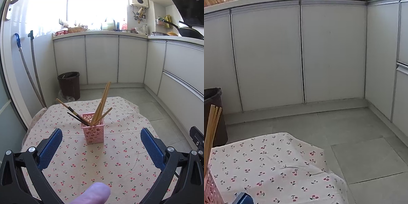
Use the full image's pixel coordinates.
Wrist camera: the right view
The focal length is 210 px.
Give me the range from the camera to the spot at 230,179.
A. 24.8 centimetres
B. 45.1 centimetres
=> B
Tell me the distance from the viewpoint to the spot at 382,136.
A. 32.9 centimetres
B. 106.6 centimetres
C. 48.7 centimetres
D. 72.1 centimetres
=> B
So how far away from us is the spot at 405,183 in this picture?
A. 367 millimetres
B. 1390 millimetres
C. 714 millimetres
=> C
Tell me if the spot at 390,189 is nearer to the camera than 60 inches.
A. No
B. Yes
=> B
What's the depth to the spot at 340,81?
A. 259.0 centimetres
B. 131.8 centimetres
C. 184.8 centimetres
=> B
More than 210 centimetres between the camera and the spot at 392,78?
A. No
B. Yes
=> A
